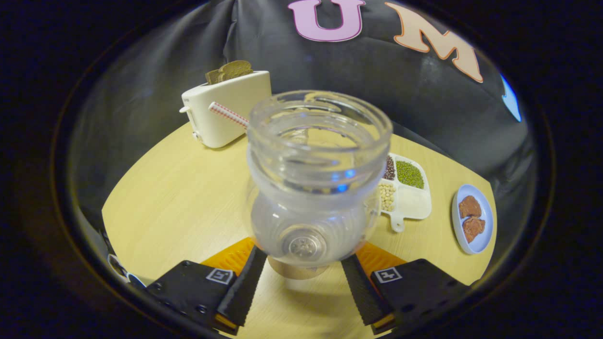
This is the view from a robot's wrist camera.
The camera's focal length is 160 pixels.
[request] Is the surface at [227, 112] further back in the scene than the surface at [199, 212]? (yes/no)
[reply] No
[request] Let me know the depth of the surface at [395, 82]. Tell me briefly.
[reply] Close to 0.381 metres.
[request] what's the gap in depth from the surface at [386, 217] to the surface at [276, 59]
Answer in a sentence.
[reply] My estimate is 0.335 metres.
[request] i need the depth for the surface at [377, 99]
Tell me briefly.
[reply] About 0.470 metres.
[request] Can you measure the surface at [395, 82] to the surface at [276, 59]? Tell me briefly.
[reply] roughly 0.509 metres
